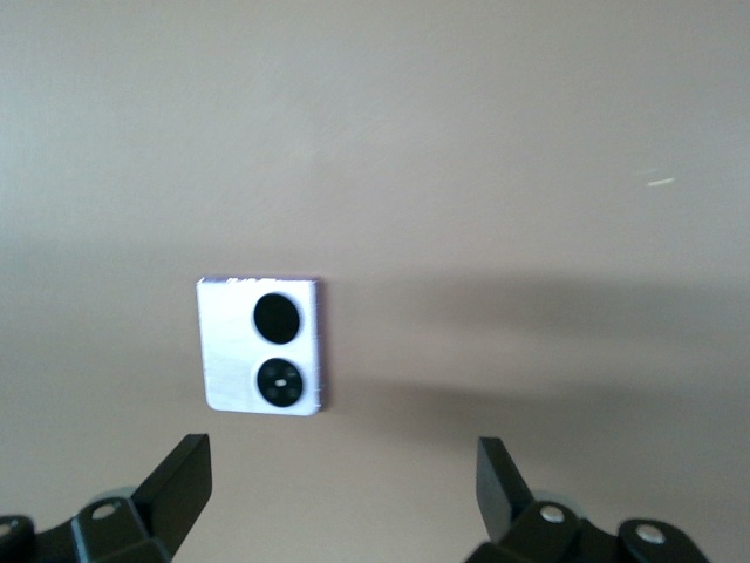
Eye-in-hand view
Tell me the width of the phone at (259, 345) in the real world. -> Something like 79 mm.
